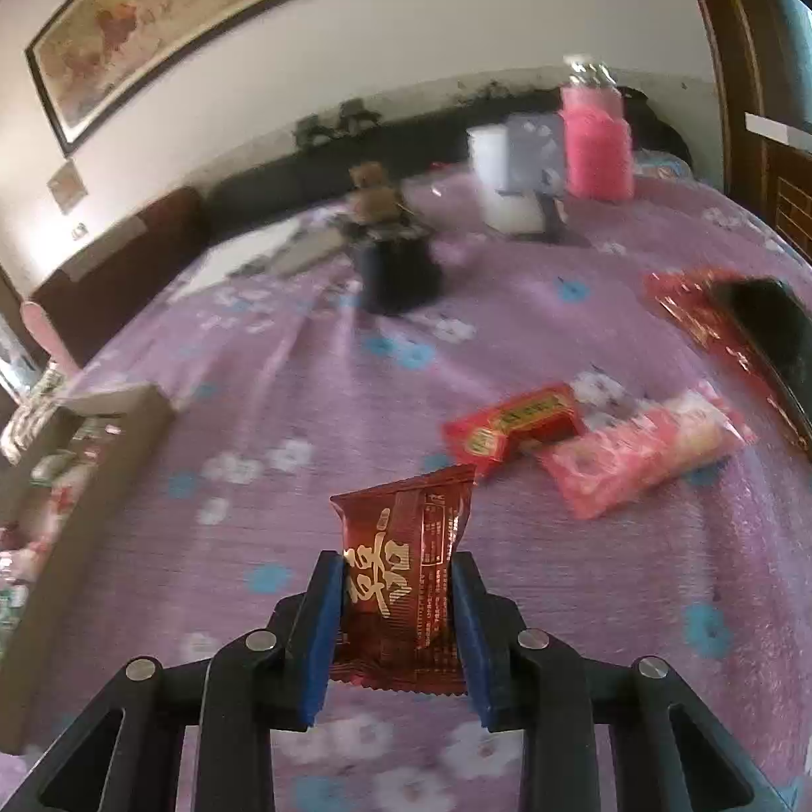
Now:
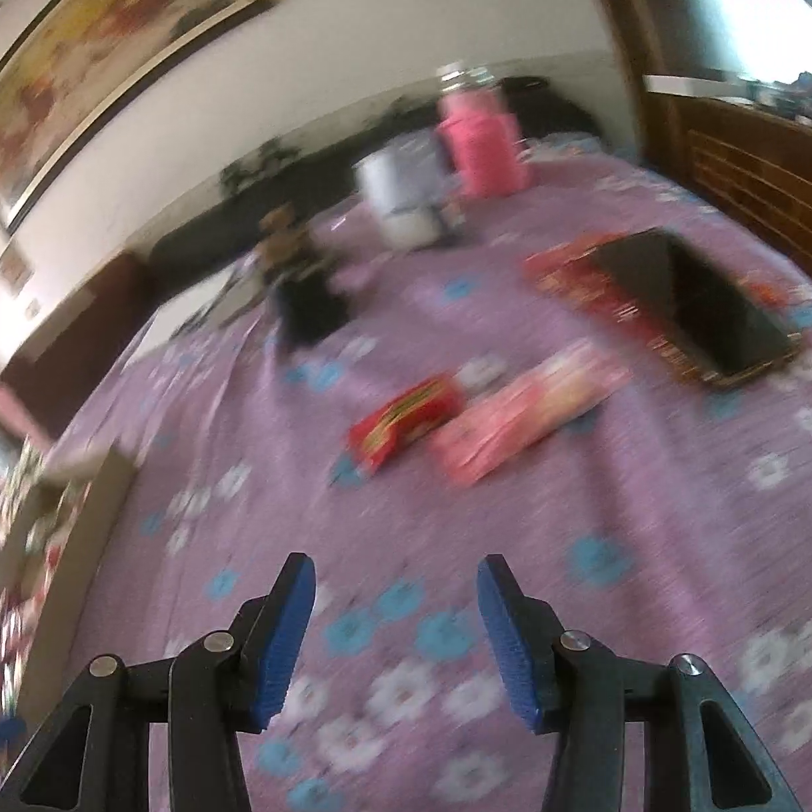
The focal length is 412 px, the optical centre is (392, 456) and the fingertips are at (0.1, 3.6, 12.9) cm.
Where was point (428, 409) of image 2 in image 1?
[551, 423]
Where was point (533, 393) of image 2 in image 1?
[665, 432]
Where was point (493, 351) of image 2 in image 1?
[606, 370]
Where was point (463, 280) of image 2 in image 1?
[571, 283]
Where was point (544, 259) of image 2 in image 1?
[661, 281]
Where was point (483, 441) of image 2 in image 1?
[608, 473]
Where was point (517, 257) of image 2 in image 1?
[628, 271]
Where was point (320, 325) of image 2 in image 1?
[406, 297]
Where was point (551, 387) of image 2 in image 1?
[683, 429]
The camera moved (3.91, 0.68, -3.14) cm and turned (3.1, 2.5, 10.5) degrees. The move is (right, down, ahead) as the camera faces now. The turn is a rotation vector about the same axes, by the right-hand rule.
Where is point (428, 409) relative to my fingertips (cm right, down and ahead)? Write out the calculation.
Match in image 1: (551, 423)
Lens distortion: small
With the camera's turn undone = (551, 423) rotated by (-3.1, -2.5, -10.5) degrees = (524, 419)
Shift in x = 524 - 428 = 96 px
Pixels from centre = 524 - 392 = 132 px
Depth = (focal length × move right - pixels from centre × move ahead) / shift = (412 × 3.91 - 132 × (-3.14)) / 96 = (1610.92 - (-414.48)) / 96 = 2025.4 / 96 = 21.1 cm
Right of the camera = (x - centre x) × depth / focal length = (428 - 392) × 21.1 / 412 = 1.8 cm
Down from the camera = (y - centre y) × depth / focal length = (409 - 456) × 21.1 / 412 = -2.4 cm
From the fingertips = (right, down, depth) - fingertips = (1.8, -2.4, 21.1) - (0.1, 3.6, 12.9) = (1.7, -6.0, 8.2) cm
Between the fingers? no
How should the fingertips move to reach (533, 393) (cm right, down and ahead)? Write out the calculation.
Match in image 1: (665, 432)
Lens distortion: too large to triangulate
Estimated depth ≈ 18.1 cm
Right of the camera ≈ 6.5 cm
Down from the camera ≈ -2.9 cm
From the fingertips = (right, down, depth) - fingertips = (6.5, -2.9, 18.1) - (0.1, 3.6, 12.9) = (6.4, -6.5, 5.2) cm
Between the fingers? no
